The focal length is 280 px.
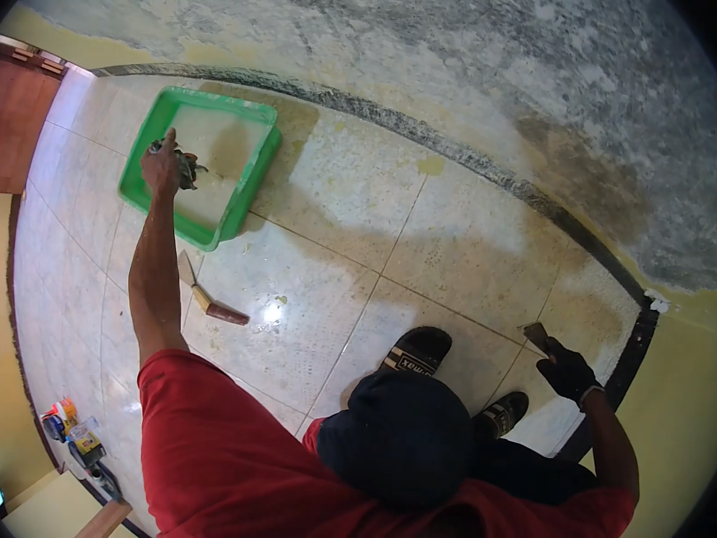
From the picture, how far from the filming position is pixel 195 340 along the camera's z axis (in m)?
0.612

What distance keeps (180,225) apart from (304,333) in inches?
14.34

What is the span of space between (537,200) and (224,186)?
0.679 metres

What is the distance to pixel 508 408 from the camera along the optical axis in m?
0.532

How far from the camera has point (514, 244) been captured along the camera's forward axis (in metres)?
0.542

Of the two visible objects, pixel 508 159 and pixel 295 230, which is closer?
pixel 508 159

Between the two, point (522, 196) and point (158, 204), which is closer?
point (158, 204)

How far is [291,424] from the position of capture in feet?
2.035

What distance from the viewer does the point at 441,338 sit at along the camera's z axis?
1.797 ft

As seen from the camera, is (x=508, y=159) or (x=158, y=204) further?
(x=508, y=159)

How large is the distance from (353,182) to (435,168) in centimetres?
17.9

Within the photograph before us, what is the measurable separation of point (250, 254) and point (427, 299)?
401mm

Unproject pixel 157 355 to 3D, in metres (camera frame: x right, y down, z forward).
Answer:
(-0.193, 0.085, 0.203)

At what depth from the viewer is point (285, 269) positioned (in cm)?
58.2

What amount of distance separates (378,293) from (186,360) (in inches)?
16.36

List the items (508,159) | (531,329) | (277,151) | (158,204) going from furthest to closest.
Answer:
1. (277,151)
2. (531,329)
3. (508,159)
4. (158,204)

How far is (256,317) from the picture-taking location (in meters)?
0.595

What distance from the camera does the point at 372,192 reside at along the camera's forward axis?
1.822 ft

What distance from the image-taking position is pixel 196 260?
602 millimetres

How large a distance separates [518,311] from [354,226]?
0.425 m

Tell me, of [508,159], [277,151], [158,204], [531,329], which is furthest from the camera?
[277,151]

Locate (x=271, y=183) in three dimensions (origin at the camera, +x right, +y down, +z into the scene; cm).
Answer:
(-19.3, -19.2, 57.0)

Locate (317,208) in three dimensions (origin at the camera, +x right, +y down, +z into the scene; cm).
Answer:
(-8.5, -12.8, 56.6)
